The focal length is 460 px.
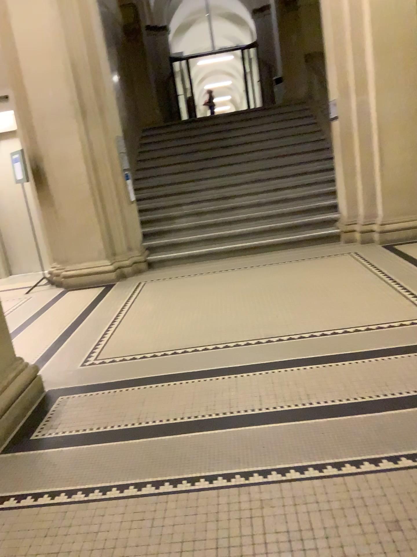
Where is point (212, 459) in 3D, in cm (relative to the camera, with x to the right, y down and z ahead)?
(2, 87, 216)

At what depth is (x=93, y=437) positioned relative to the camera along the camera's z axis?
2477mm

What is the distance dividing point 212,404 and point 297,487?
84 centimetres

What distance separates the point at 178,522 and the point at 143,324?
2.45 m

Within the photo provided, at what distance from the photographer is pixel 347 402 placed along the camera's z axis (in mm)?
2463

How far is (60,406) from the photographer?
114 inches

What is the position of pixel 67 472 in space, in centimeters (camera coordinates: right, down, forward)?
(-67, 96, 222)

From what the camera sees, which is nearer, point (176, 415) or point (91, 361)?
point (176, 415)

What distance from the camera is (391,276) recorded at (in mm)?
4426

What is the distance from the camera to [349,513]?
5.69ft

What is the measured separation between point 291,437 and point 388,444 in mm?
441

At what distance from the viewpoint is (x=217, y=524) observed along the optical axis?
178 cm

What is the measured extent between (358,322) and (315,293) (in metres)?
0.80

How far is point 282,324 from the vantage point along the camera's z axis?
3711mm

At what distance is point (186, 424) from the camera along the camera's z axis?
2488 millimetres

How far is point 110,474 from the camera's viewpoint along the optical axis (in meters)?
2.16

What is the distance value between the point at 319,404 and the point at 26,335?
9.77 ft

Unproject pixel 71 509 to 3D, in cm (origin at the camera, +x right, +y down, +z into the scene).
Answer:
(-58, 100, 196)

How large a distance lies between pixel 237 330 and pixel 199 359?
524 millimetres
